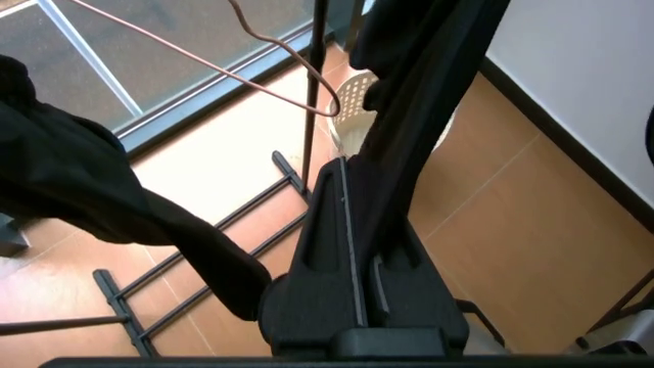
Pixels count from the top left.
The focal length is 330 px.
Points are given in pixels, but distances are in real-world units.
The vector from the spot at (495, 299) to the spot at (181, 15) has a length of 5.0ft.
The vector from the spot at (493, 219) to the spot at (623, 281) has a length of 1.8ft.
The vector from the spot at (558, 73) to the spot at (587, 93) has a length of 0.5ft.
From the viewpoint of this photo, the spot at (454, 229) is 4.6ft away.
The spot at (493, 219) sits 4.6ft from the camera.
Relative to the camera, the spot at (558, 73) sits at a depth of 4.6ft.
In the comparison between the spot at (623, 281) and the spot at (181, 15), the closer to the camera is the spot at (181, 15).
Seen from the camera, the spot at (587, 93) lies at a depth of 4.4ft.
